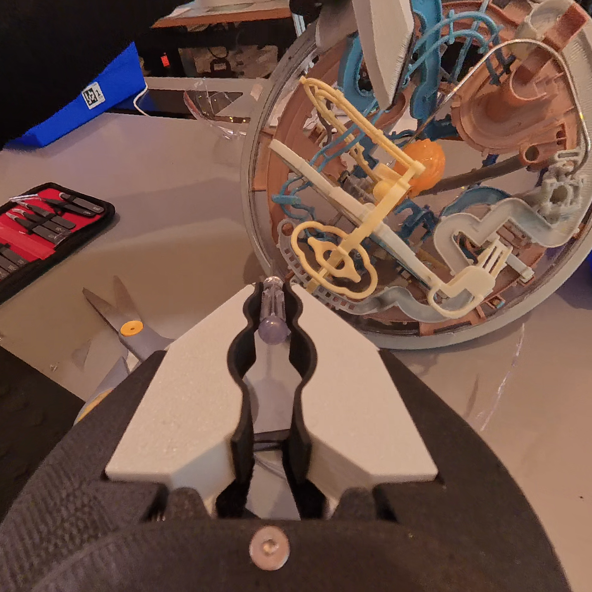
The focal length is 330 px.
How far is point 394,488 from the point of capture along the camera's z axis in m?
0.06

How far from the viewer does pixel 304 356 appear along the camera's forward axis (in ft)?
0.34

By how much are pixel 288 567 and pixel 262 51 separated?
344.8 cm

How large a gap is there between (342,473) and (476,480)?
25 mm

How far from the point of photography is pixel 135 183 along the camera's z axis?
0.43 meters

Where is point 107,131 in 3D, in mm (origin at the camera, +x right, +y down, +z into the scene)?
(-324, -276, 569)

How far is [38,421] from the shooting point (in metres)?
0.20

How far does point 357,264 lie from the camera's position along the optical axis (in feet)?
0.62

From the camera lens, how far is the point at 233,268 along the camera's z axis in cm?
30.5

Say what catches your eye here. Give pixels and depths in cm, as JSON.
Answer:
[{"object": "grey tabletop", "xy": [564, 415], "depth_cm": 19.5}]

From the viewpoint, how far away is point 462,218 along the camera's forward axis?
0.19 m

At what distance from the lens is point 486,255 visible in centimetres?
18.1

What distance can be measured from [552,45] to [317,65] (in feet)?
0.36

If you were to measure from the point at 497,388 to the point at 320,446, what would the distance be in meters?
0.19

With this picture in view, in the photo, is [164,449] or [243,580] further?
[164,449]

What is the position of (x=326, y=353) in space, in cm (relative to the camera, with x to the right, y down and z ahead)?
(0.8, 1.7, 9.3)
